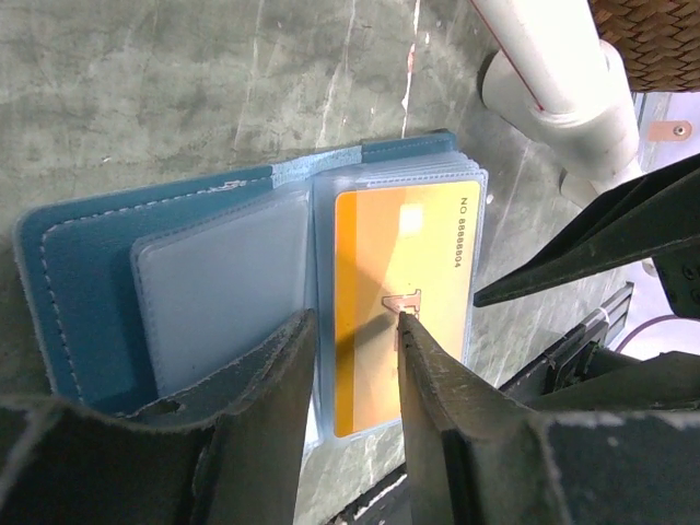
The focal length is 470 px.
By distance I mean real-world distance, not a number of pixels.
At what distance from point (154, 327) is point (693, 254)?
18.1 centimetres

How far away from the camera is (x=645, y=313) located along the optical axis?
702mm

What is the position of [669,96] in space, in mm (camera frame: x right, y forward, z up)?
(415, 586, 215)

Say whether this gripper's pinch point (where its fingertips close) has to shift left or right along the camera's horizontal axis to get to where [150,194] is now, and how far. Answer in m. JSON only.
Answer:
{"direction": "left", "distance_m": 0.046}

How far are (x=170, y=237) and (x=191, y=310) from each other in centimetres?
1.9

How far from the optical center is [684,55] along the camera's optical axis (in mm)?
221

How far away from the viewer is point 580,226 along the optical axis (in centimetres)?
18.3

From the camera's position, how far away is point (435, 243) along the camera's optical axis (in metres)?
0.147

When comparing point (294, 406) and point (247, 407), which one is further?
point (294, 406)

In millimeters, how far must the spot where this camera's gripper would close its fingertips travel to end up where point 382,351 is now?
16

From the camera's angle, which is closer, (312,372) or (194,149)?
(194,149)

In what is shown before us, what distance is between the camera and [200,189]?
115mm

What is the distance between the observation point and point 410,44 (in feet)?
0.538

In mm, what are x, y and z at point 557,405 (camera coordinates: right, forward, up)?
(79, 175, -54)

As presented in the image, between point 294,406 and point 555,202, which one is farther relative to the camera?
point 555,202

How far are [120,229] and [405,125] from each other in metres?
0.108

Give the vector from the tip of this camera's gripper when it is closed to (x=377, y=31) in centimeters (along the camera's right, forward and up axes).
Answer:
(0.7, 0.1, 9.2)

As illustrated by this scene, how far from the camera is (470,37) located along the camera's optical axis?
192 mm

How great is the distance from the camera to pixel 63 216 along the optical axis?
0.095 meters

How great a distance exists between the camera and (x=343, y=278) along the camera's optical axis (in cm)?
14.1

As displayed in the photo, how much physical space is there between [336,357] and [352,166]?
60 mm

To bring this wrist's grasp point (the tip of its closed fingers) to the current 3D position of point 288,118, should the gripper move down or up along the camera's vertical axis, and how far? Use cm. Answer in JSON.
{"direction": "up", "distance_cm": 5.8}

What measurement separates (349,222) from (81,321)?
70 mm

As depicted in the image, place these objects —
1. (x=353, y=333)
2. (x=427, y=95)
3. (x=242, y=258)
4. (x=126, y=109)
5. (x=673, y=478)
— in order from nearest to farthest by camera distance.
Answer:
(x=673, y=478) → (x=126, y=109) → (x=242, y=258) → (x=353, y=333) → (x=427, y=95)

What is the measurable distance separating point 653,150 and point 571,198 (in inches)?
13.28

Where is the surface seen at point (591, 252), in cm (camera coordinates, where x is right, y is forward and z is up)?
(7.9, 15.0, 0.3)

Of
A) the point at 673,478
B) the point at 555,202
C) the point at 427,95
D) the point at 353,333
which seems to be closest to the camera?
the point at 673,478
